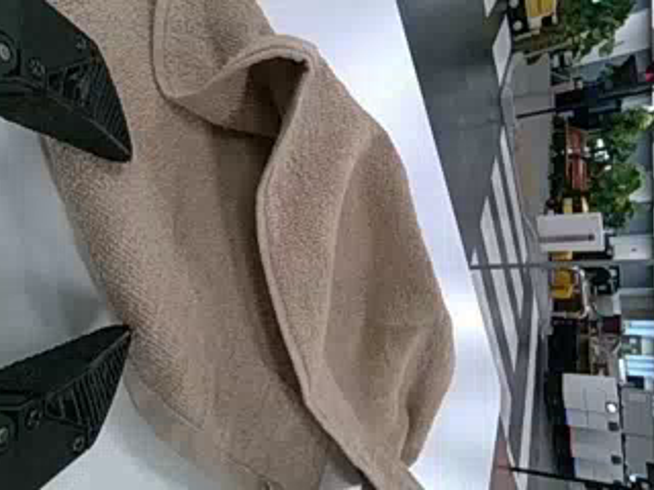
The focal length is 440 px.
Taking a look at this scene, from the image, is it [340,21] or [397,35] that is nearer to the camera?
[340,21]

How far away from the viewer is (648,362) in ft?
31.733

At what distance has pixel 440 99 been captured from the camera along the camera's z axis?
3.734 metres

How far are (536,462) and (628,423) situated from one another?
248.1 centimetres

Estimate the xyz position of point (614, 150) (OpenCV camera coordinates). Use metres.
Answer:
(7.220, -2.406, 11.643)

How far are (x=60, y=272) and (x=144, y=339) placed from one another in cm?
4.6

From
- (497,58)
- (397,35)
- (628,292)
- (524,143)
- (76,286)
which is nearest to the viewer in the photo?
(76,286)

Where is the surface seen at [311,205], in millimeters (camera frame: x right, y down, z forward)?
(-9, -22, 245)

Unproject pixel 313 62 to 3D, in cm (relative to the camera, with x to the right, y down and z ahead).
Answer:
(-0.7, -9.4, 22.7)

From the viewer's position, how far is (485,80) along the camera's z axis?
18.056 feet

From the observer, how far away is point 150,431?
205 millimetres

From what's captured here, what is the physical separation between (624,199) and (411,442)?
11235mm

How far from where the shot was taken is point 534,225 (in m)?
7.557

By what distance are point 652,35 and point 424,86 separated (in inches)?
425.89

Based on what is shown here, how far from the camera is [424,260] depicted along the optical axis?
1.030ft

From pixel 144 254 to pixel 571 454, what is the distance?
9.286 metres

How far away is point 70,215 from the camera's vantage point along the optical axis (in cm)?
17.7

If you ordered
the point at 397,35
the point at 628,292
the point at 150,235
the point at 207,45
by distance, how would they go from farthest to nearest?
the point at 628,292 > the point at 397,35 > the point at 207,45 > the point at 150,235

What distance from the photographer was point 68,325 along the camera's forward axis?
0.573 ft

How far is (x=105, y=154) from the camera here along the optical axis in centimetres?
17.5

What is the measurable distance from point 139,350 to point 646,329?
11975 millimetres

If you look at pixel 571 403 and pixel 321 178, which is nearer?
pixel 321 178

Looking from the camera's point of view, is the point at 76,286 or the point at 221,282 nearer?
the point at 76,286
